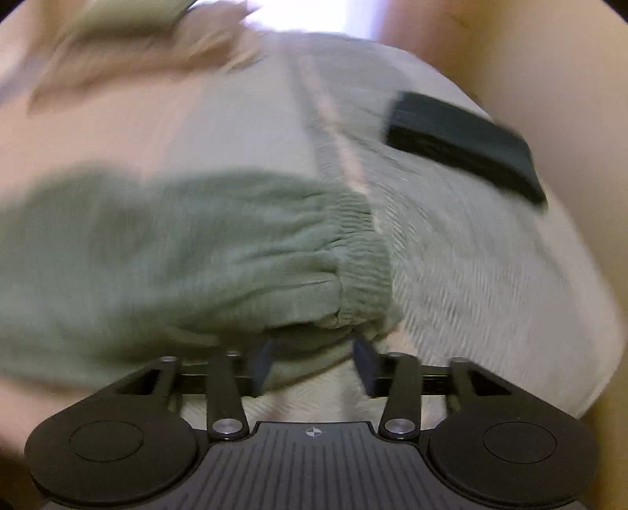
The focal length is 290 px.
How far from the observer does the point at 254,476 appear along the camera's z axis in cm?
4.4

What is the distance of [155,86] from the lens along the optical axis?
0.530 meters

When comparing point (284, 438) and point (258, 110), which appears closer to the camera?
point (284, 438)

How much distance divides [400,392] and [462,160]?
0.497 m

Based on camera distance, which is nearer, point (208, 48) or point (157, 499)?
point (157, 499)

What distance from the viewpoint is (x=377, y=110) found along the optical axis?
0.536 meters

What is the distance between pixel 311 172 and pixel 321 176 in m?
0.015

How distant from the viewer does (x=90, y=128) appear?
40.8cm

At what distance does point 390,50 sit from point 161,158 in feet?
3.319

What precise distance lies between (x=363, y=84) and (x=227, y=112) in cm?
38.0

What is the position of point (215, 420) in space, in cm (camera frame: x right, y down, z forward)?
(-2.1, 3.5, 6.1)

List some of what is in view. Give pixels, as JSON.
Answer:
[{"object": "cuff", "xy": [353, 251]}]

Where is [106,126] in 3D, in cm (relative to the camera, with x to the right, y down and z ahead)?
(-38.3, -27.9, 41.5)

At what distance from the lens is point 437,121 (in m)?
0.478

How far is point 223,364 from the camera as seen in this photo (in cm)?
8.7

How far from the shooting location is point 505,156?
17.23 inches
